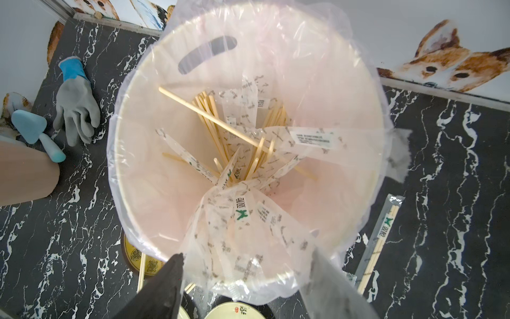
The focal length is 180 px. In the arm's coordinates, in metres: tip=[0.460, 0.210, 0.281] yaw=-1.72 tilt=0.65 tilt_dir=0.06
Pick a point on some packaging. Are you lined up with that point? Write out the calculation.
Packaging: pixel (266, 54)
Where the gripper would land if lowered vertically: (271, 213)
Error right in the image ≈ 0.003 m
Error up in the image ≈ 0.153 m
Image right, in the arm's axes = (cos(yaw), sin(yaw)) = (cos(-1.72), sin(-1.72)) = (-0.149, -0.989)
Image up, in the arm's axes = (-sin(yaw), cos(yaw)) = (0.989, -0.149)
Move = error right · image right + error up · image up = 0.003 · (-0.149, -0.989) + 0.153 · (0.989, -0.149) = (0.151, -0.026) m
New position = tip + move = (0.460, 0.210) + (0.151, -0.026) = (0.611, 0.184) m
Distance to move = √(0.151² + (-0.026)²) = 0.153 m
Lined up (within 0.02 m)? 0.153 ≥ 0.02, so no
